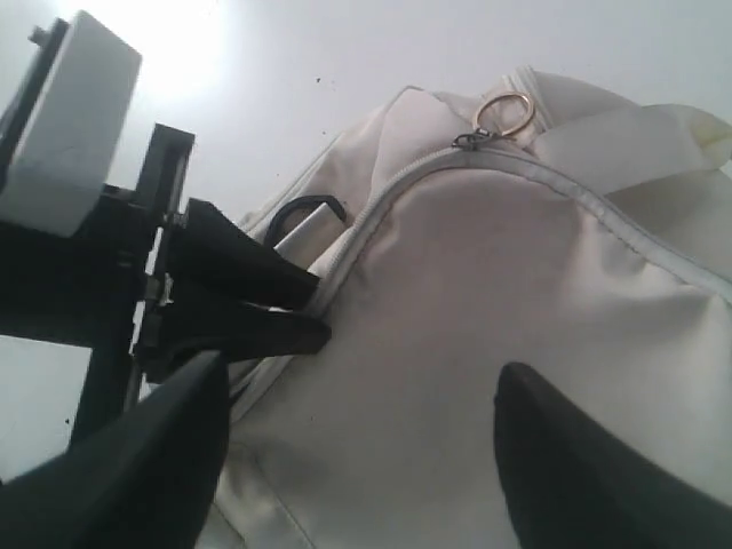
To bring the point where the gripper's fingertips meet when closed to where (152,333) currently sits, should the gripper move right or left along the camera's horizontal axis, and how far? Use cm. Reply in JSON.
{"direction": "left", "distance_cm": 7.0}

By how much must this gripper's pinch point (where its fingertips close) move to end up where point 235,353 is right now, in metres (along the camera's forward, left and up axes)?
(0.087, 0.047, -0.006)

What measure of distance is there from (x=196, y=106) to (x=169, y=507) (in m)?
0.518

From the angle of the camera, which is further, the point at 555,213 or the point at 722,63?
the point at 722,63

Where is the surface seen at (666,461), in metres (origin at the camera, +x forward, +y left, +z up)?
(0.228, -0.121, -0.085)

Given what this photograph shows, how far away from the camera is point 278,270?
228mm

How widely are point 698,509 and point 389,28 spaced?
46.4 centimetres

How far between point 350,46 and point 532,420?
17.58 inches

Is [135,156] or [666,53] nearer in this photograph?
[666,53]

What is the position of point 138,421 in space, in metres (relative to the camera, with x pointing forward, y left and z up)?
(0.086, 0.034, -0.026)

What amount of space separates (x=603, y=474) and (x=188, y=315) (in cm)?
15.5

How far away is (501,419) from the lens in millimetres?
114

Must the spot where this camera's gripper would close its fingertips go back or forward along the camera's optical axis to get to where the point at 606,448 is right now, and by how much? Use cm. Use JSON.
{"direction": "back", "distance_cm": 3.5}

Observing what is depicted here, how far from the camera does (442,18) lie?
0.457 metres

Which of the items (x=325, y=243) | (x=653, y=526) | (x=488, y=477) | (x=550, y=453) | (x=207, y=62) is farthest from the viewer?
(x=207, y=62)

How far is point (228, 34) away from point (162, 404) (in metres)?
0.542

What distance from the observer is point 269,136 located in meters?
0.502

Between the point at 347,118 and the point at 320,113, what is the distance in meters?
0.028

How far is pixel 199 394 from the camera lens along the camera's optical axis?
0.098 m

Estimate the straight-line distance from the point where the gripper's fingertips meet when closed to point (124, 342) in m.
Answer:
0.107

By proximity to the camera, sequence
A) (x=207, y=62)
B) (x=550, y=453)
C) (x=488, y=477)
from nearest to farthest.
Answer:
(x=550, y=453)
(x=488, y=477)
(x=207, y=62)

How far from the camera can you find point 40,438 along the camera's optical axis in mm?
513

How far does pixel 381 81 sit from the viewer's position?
0.465 meters

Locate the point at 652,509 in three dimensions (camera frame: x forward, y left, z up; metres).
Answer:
(0.069, -0.035, -0.032)

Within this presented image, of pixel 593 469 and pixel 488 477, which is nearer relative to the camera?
pixel 593 469

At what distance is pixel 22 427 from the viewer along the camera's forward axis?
52.8 cm

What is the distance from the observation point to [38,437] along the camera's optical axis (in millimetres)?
514
